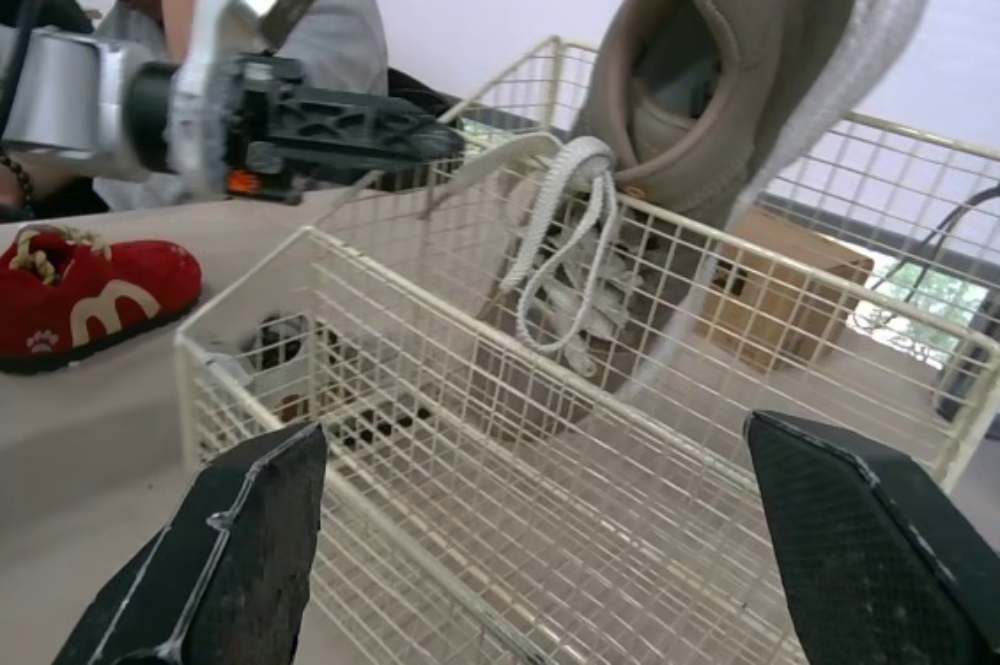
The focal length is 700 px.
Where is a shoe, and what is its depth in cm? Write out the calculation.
Position in the image: (64, 296)
Edge pixels: (57, 225), (106, 347)
Size in the image = sqrt((106 - 57)^2 + (347 - 225)^2) = 131 px
Physical size: about 7.9 cm
Depth = focal length * physical size / size in the image = 700 * 7.9 / 131 = 42.2 cm
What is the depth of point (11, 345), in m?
0.400
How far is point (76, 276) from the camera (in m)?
0.414
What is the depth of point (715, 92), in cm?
24.1
